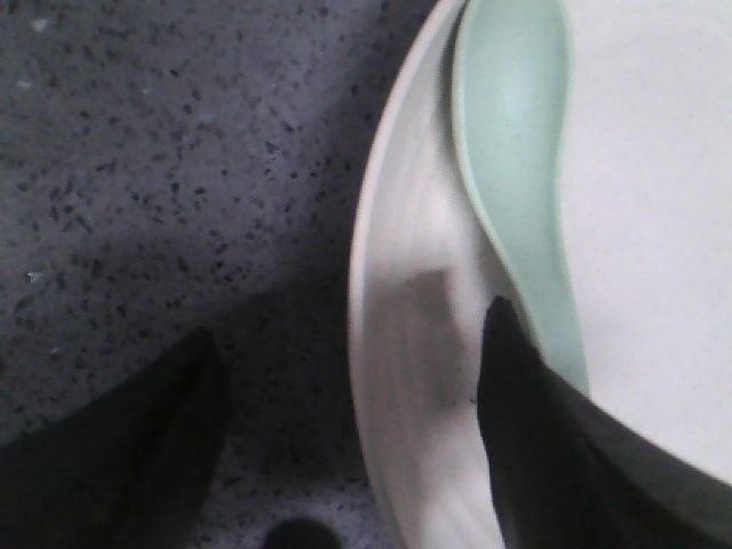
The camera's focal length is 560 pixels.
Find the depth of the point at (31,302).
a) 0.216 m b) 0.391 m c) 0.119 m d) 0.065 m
c
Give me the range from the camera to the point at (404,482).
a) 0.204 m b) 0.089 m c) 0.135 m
c
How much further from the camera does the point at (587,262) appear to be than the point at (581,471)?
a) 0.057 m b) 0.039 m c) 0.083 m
c
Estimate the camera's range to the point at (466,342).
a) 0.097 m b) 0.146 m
b
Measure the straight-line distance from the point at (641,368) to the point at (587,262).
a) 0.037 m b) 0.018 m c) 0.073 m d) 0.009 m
a
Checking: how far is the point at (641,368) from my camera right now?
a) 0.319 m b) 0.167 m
b
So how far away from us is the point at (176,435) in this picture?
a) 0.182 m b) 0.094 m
b
